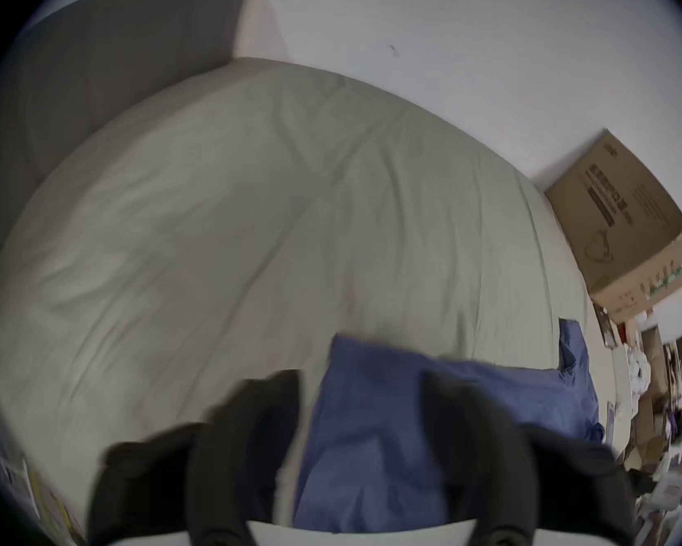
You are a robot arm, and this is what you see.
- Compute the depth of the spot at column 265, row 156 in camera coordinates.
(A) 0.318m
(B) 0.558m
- A
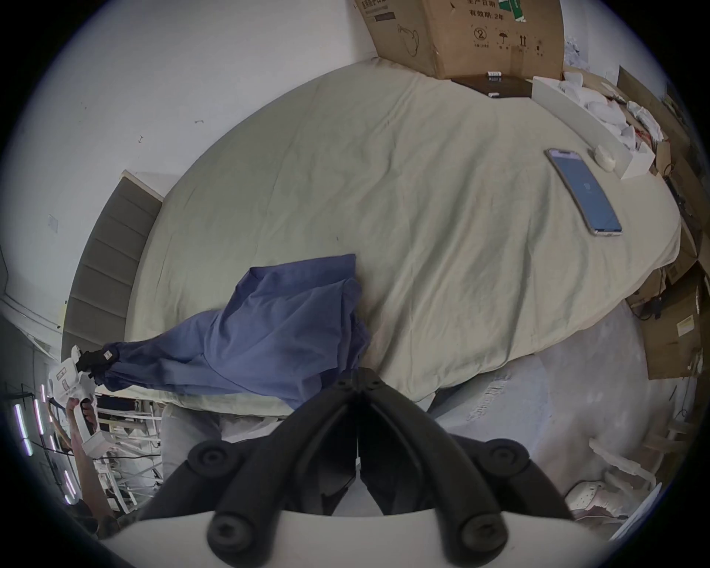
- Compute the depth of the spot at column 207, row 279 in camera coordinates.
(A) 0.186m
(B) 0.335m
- B
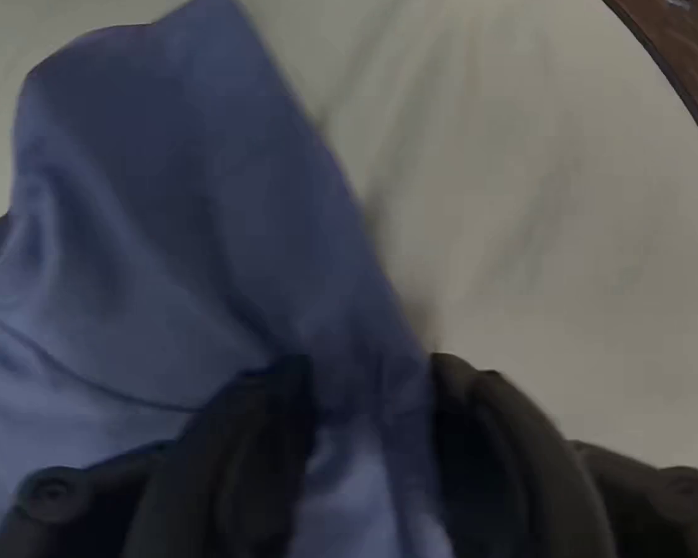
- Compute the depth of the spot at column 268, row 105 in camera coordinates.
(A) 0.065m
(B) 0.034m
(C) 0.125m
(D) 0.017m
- C
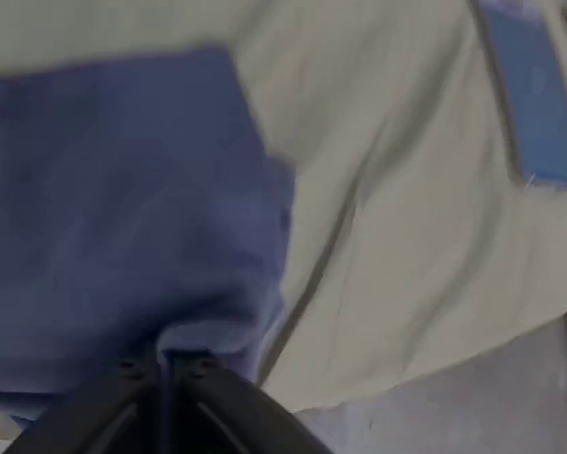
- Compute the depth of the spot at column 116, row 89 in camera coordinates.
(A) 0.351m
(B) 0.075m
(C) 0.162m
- C
